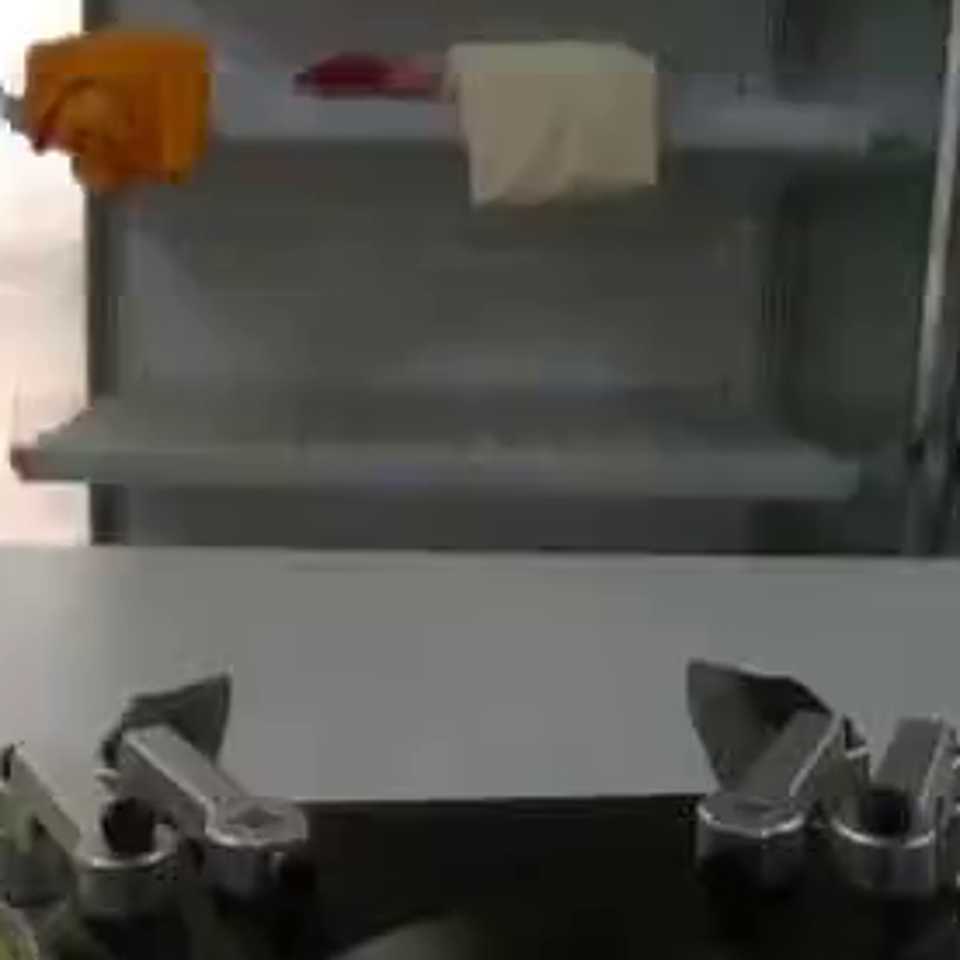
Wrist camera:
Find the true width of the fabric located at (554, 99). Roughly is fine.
Approximately 0.19 m

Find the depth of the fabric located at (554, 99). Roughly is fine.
Approximately 1.14 m

